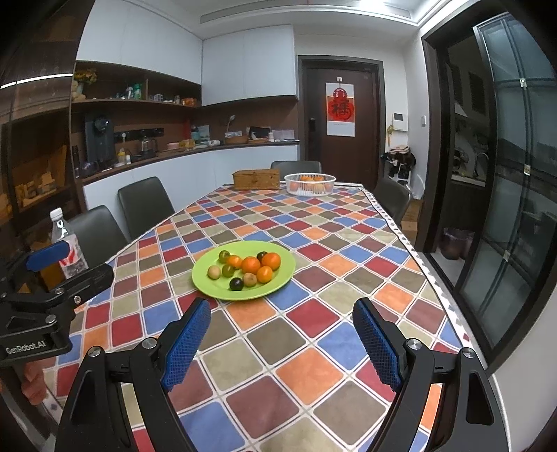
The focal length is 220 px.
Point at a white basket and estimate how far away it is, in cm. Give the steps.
Location: (310, 190)
Endpoints: (285, 184), (334, 184)
Size in the image = 334 - 285 = 49 px
Actual size: about 23.0 cm
Depth = focal length * actual size / size in the image = 220 * 23.0 / 49 = 103.3 cm
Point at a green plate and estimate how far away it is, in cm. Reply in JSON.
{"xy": [212, 289], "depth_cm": 37.6}
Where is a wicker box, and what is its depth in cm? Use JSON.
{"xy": [256, 179], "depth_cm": 111.5}
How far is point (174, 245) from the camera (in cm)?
57.2
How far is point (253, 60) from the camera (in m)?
1.579
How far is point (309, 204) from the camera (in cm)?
87.6
